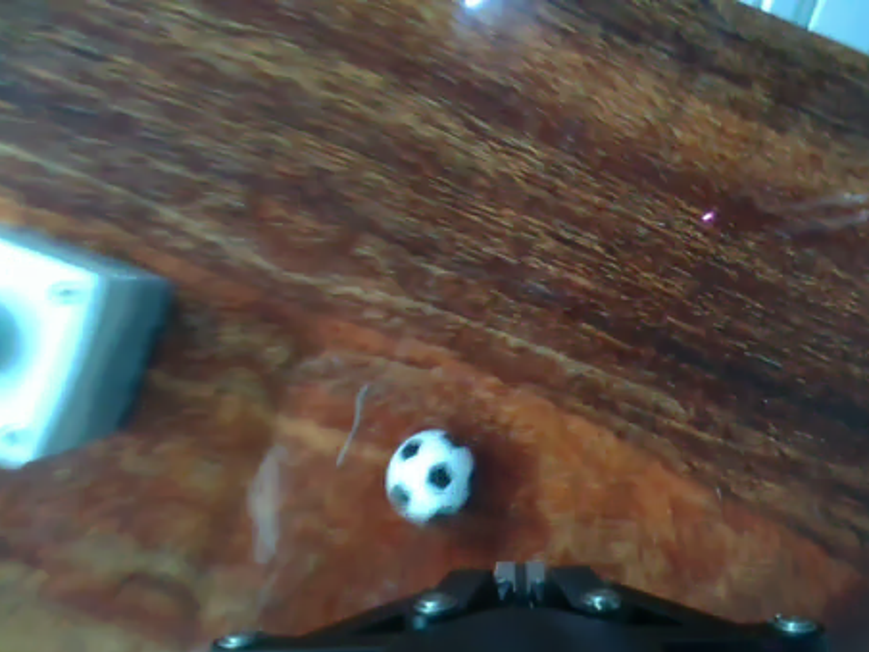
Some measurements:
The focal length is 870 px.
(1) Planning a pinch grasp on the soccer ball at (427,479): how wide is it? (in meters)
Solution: 0.033 meters.
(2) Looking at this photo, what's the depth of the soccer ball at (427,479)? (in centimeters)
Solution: 34.5 centimeters.
